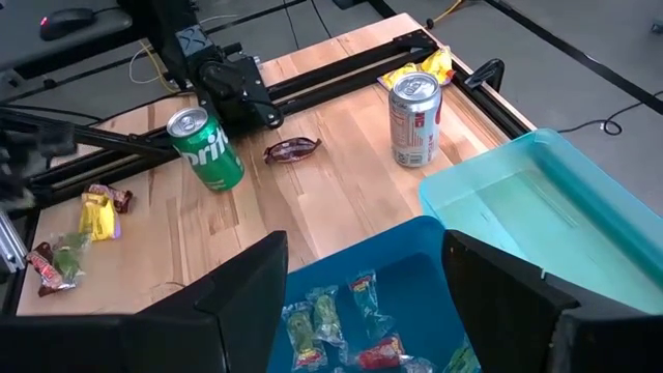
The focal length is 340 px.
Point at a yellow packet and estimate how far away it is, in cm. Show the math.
Pixel: (436, 65)
Endpoints: (431, 55), (452, 75)
Size in pixels = sqrt((452 - 431)**2 + (75 - 55)**2) = 29 px
Real size ~ 5.1 cm
Distance = focal length * real size / size in pixels = 340 * 5.1 / 29 = 59.8 cm
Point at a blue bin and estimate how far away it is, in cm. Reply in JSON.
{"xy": [401, 253], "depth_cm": 39.6}
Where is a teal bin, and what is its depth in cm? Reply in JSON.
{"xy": [528, 197], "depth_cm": 42.7}
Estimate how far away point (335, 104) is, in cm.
59.3
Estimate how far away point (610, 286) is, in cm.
35.2
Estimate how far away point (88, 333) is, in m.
0.04
